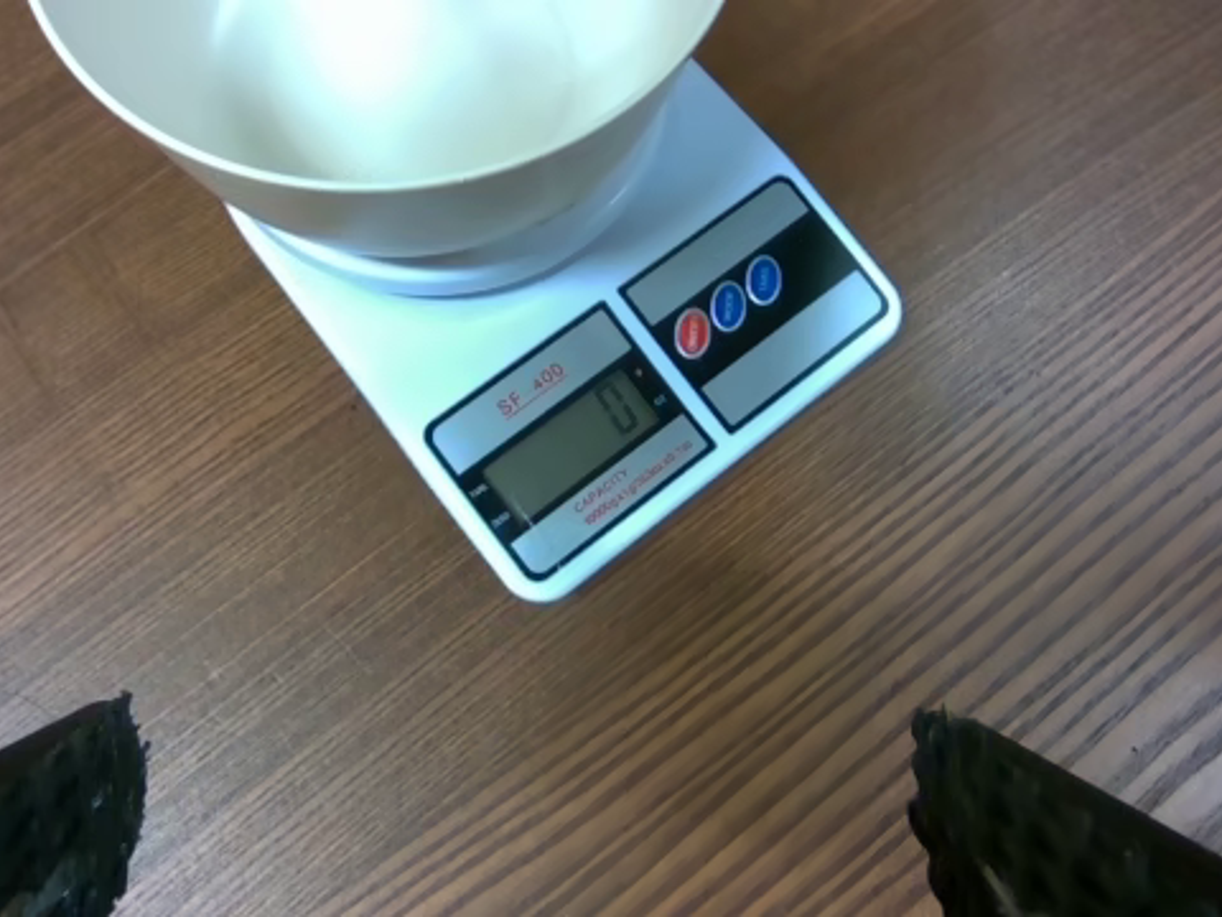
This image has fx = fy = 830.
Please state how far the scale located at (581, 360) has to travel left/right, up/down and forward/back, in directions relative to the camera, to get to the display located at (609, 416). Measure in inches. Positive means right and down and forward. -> +0.3, +0.7, -0.1
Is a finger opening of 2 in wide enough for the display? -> Yes.
